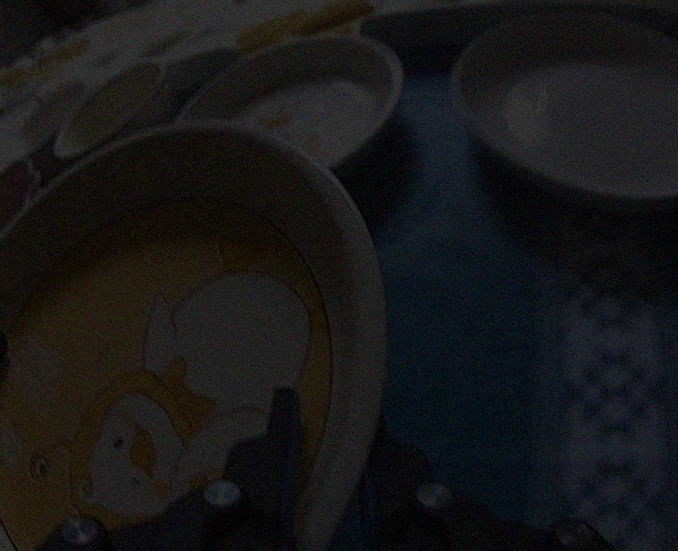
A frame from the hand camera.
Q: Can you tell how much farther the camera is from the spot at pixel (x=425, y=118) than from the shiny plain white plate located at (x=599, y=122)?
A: From the viewpoint, the spot at pixel (x=425, y=118) is farther than the shiny plain white plate located at (x=599, y=122) by approximately 0.044 m.
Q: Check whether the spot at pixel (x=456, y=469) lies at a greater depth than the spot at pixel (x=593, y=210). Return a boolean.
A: false
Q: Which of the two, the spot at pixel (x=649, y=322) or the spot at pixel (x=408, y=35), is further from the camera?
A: In terms of distance to the camera, between the spot at pixel (x=649, y=322) and the spot at pixel (x=408, y=35) the larger belongs to the spot at pixel (x=408, y=35).
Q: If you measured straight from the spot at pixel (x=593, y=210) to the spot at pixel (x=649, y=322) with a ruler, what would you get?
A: The distance from the spot at pixel (x=593, y=210) to the spot at pixel (x=649, y=322) is 0.067 m.
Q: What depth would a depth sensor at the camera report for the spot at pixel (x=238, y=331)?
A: The spot at pixel (x=238, y=331) is at a depth of 0.148 m.
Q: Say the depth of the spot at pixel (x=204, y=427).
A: The spot at pixel (x=204, y=427) appears at a camera distance of 0.136 m.
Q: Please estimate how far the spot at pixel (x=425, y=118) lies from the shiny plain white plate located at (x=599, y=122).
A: As the crow flies, the spot at pixel (x=425, y=118) to the shiny plain white plate located at (x=599, y=122) is 0.113 m.
